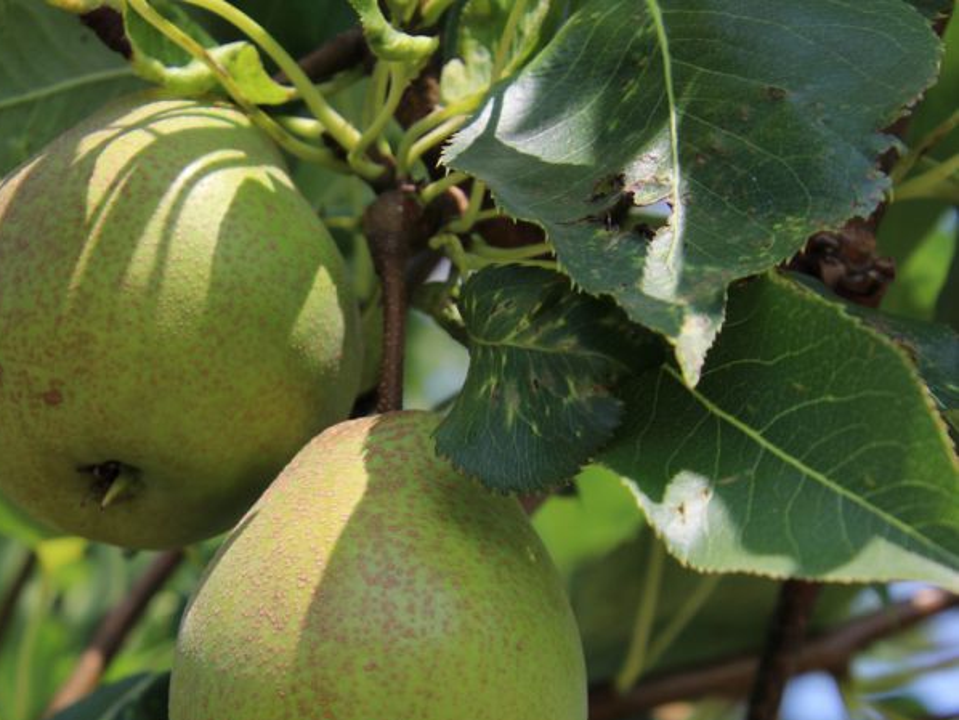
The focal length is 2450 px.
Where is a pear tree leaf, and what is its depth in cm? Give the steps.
Pixel: (538, 377)
Opposite edges: (502, 489), (568, 279)
Span in the image = √((568 − 502)² + (489 − 279)²) = 220 px
Actual span ≈ 3.3 cm
Distance from the camera = focal length × actual span ÷ span in the image = 2450 × 3.3 ÷ 220 = 36.8 cm
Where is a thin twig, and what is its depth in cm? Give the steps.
Pixel: (393, 278)
Opposite edges: (390, 411), (393, 188)
Span in the image = √((393 − 390)² + (411 − 188)²) = 223 px
Actual span ≈ 3.6 cm
Distance from the camera = focal length × actual span ÷ span in the image = 2450 × 3.6 ÷ 223 = 39.6 cm
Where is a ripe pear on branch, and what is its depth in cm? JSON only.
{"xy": [377, 677], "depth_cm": 33.8}
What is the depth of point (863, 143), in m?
0.359
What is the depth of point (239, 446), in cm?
38.1
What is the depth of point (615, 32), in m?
0.382
